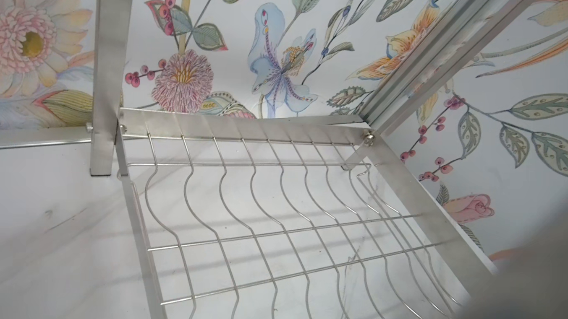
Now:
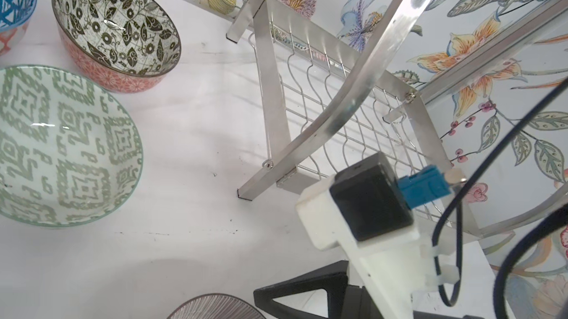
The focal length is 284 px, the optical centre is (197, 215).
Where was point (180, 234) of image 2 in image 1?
out of view
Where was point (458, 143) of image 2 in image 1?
[435, 151]
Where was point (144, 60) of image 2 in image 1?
out of view
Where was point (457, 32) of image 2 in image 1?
[393, 33]
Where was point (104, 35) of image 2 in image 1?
out of view
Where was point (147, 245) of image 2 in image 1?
out of view
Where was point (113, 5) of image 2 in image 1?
out of view
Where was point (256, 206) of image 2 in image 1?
out of view
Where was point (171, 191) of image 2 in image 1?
out of view
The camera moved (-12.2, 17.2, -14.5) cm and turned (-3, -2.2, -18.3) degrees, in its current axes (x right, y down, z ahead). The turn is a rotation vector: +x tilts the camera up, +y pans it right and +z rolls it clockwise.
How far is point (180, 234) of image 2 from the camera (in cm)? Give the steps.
In image 1: out of view, so can't triangulate
Estimated depth ~ 27.2 cm
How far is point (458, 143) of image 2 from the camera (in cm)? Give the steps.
In image 1: (435, 151)
Lens distortion: small
Corrected for the turn = (435, 151) rotated by (3, 2.2, 18.3) degrees = (467, 216)
Disparity in y = 216 - 143 = 73 px
Pixels from centre = 216 - 215 = 1 px
Depth = (focal length * move down - pixels from centre * move ahead) / disparity = (284 * 17.2 - 1 * (-14.5)) / 73 = (4884.8 - (-14.5)) / 73 = 4899.3 / 73 = 67.1 cm
